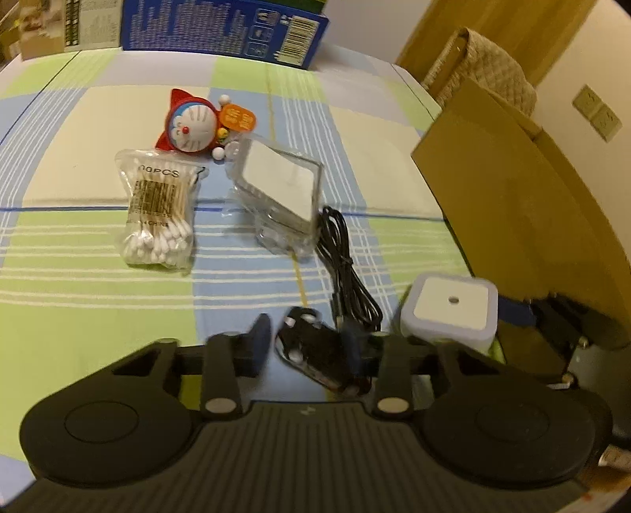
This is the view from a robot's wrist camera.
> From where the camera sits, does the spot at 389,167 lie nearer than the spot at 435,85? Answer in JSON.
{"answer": true}
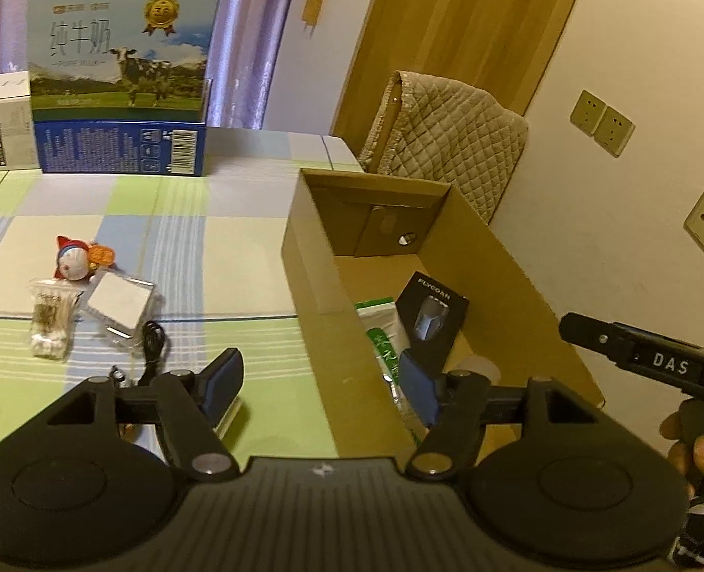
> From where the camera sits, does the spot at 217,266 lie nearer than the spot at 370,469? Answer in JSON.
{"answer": false}
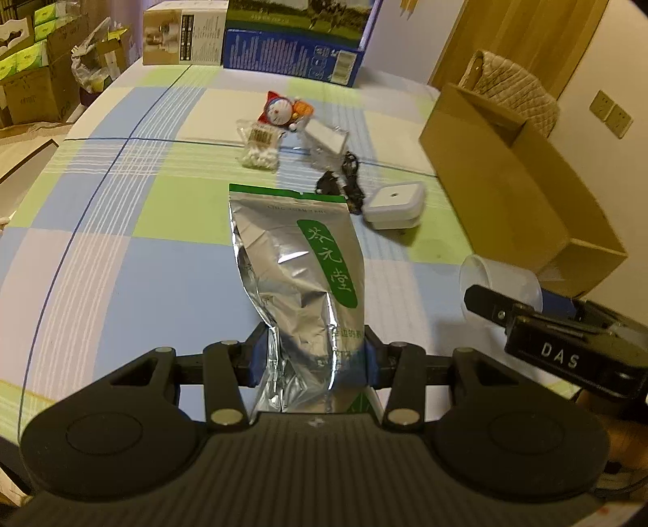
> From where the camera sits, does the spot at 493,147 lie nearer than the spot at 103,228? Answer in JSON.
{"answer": false}
